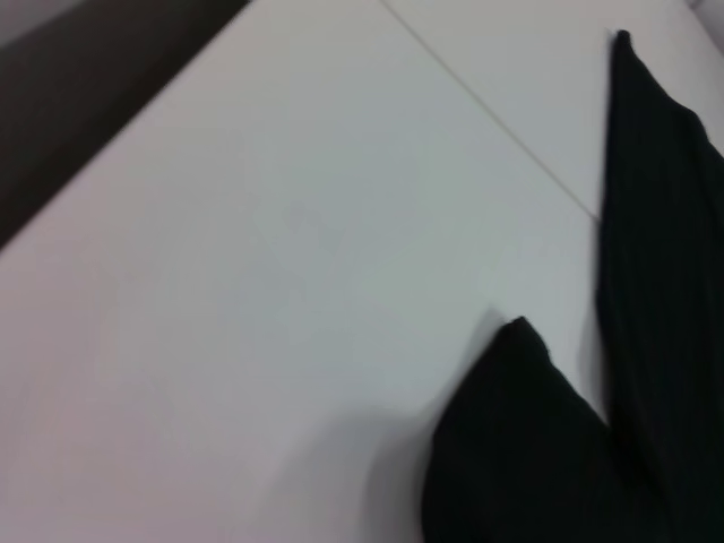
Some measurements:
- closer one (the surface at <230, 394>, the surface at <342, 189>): The surface at <230, 394>.
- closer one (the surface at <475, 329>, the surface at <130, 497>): The surface at <130, 497>.
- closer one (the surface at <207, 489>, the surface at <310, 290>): The surface at <207, 489>.
